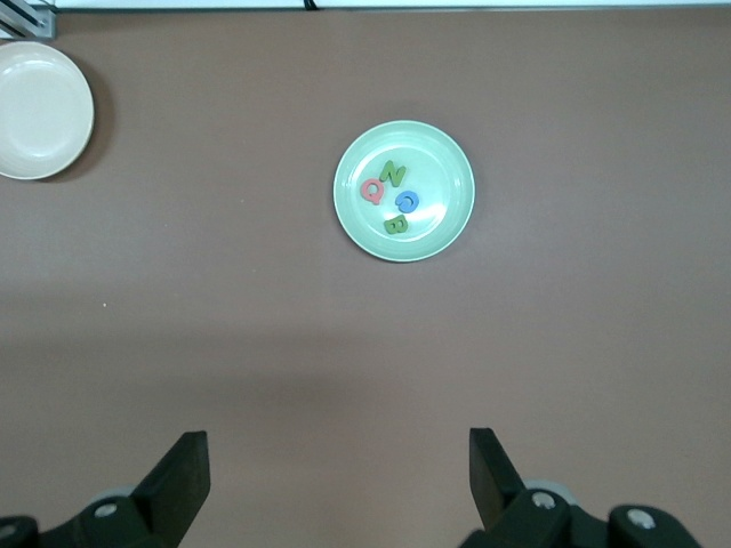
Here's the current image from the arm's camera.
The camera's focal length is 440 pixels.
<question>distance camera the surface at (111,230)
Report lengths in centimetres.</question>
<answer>The depth is 66 cm.</answer>
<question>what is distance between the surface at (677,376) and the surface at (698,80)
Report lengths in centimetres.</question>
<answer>Looks like 43 cm.</answer>
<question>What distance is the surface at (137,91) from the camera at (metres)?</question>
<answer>About 0.66 m.</answer>
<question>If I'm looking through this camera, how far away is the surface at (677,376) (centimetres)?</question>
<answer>Approximately 63 cm.</answer>
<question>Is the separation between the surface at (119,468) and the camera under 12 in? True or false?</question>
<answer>false</answer>
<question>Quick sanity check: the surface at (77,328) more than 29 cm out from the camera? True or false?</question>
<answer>true</answer>
